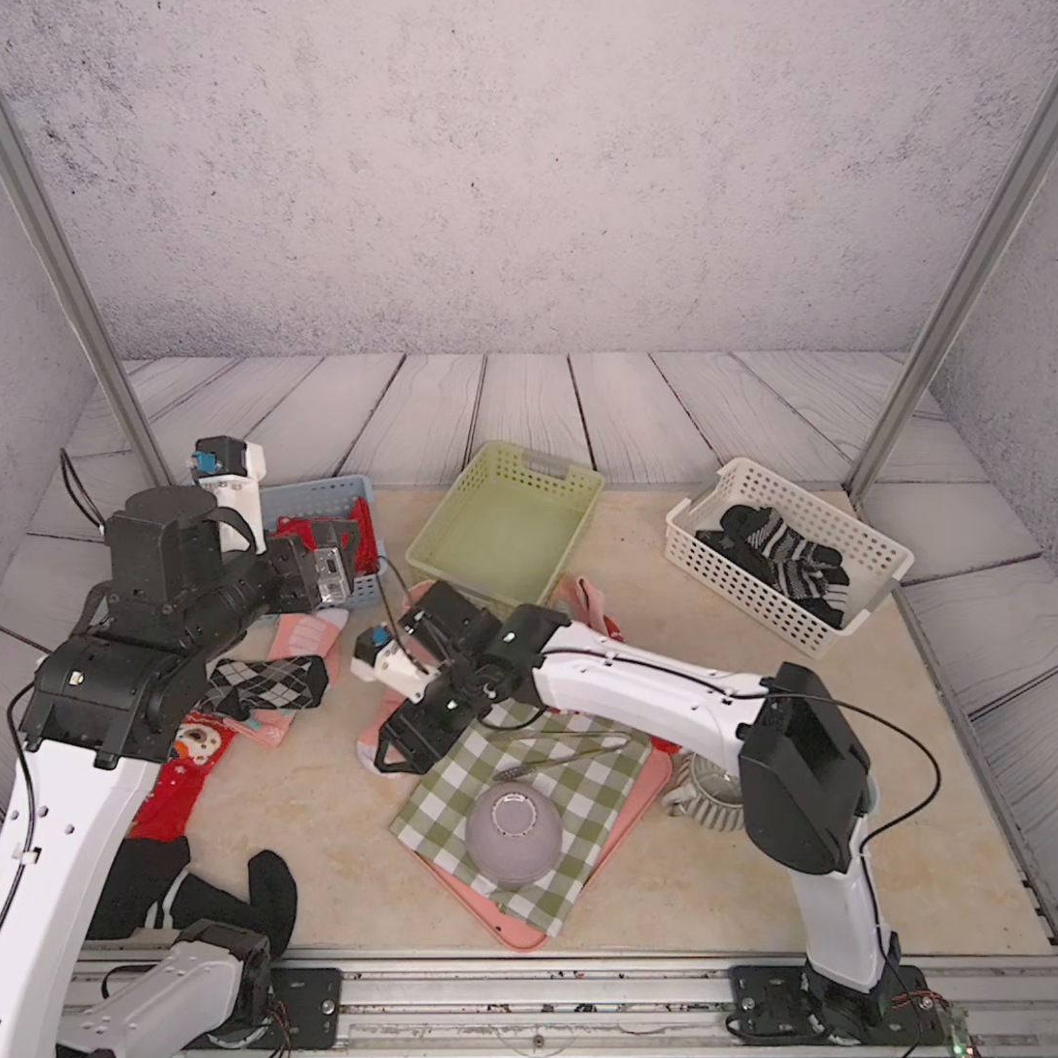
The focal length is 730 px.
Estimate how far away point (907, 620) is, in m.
1.120
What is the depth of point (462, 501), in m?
1.178
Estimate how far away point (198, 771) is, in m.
0.905
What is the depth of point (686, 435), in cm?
119.7
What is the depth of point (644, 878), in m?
0.833
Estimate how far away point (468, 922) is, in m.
0.800
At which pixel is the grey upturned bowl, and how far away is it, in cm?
(515, 832), 79.8 cm
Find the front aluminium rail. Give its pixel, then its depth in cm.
(436, 1001), 75.9 cm
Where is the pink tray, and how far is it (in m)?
(652, 784), 0.887 m
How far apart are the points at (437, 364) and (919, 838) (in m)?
0.886
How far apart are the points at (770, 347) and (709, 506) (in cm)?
25.6
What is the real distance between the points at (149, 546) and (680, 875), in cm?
70.0
